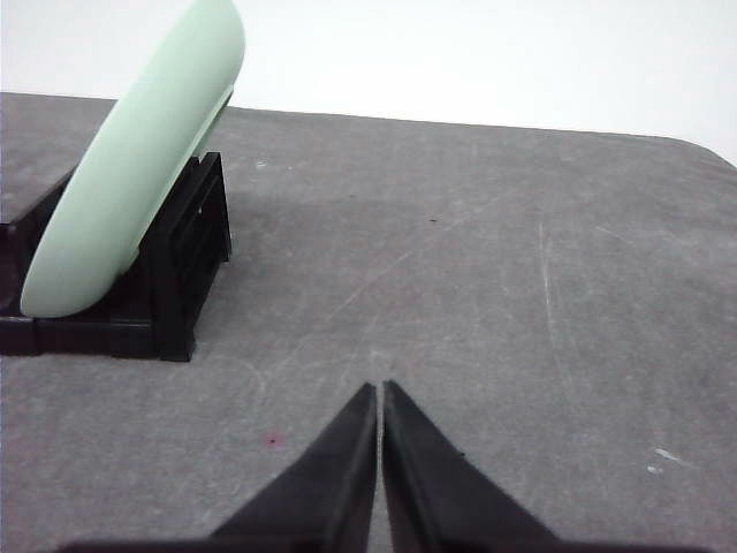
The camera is 208 mm above the tabletop.
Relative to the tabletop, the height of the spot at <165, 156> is 123 mm.
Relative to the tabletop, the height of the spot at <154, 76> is 154 mm.
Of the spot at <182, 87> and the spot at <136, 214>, the spot at <136, 214> is lower.
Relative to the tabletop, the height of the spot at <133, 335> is 16 mm.
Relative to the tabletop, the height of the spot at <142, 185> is 114 mm.
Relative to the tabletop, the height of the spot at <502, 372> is 0 mm.
